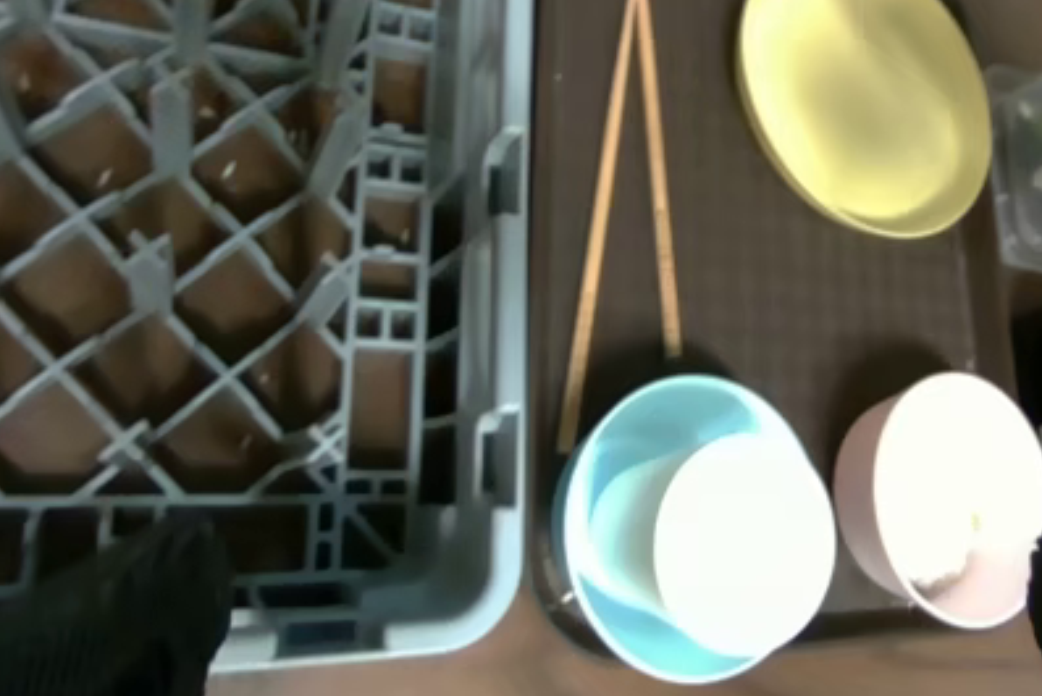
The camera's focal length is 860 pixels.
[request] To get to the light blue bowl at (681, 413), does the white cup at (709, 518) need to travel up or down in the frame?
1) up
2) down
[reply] 1) up
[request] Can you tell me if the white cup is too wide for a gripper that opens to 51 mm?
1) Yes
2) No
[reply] 1) Yes
